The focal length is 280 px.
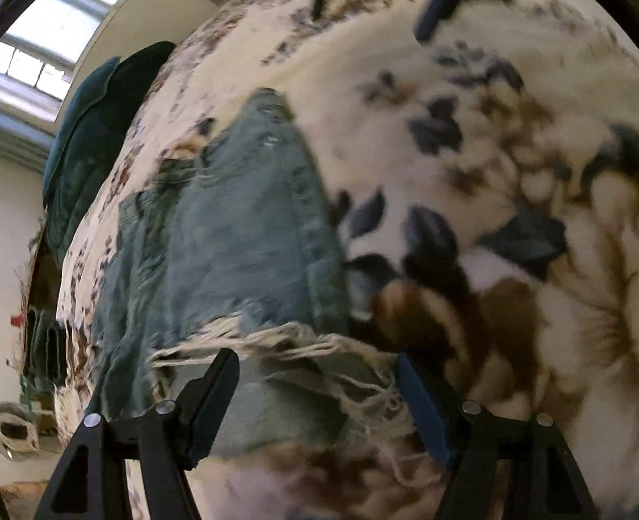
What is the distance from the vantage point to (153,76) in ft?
2.76

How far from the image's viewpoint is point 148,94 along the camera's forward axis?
72.9cm

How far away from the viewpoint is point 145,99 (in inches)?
28.40

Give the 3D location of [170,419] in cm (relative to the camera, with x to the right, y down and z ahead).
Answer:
(-4.3, 4.6, 6.1)

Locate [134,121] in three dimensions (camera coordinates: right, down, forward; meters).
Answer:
(-0.603, -0.470, 0.667)

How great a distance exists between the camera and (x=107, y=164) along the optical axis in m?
0.68

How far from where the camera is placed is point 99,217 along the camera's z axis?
0.51m

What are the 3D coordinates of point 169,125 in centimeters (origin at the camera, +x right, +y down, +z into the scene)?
(-25.4, -23.4, 37.7)

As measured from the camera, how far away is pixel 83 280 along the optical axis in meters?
0.44

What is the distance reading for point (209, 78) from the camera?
1.143 ft

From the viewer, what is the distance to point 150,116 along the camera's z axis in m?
0.51

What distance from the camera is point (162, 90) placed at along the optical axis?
56.4 cm
